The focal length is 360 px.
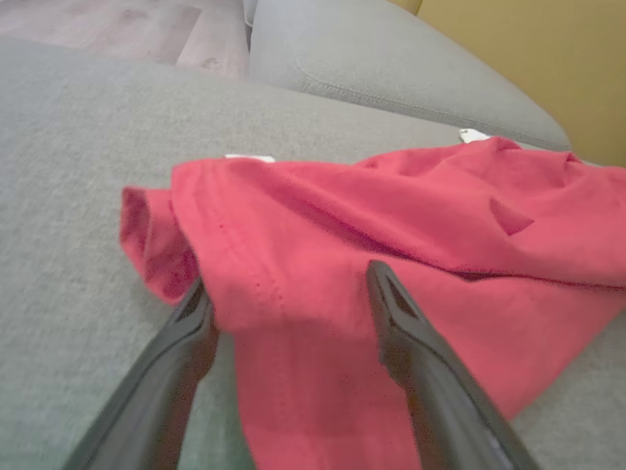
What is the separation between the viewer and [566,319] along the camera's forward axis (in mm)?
147

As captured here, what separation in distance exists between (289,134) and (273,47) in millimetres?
539

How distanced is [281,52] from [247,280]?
618mm

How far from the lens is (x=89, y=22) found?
1347mm

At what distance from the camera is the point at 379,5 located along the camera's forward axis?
1.039m

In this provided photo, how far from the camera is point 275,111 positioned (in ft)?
0.877

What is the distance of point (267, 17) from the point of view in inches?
35.54

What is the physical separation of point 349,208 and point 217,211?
0.061 m

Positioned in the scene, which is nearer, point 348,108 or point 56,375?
point 56,375

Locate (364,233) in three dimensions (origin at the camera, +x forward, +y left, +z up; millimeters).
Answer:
(154, -22, 0)

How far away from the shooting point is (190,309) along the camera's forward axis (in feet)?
0.282

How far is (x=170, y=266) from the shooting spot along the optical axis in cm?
11.3

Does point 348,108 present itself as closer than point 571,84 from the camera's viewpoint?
Yes

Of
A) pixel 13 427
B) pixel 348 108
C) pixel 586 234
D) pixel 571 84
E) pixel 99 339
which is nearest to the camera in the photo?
pixel 13 427

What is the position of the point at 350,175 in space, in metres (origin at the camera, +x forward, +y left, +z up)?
(0.160, -0.016, 0.026)

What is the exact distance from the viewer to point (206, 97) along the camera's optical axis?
257mm

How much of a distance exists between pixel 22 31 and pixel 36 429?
1556mm

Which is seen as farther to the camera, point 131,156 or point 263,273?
point 131,156

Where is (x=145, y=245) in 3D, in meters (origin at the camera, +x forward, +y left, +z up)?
(0.118, 0.057, -0.004)

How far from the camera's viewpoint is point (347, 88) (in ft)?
1.702

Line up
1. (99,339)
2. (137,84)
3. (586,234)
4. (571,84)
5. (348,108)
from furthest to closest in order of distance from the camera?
(571,84) → (348,108) → (137,84) → (586,234) → (99,339)

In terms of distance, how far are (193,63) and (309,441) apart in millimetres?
1469

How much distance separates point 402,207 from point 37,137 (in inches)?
7.06
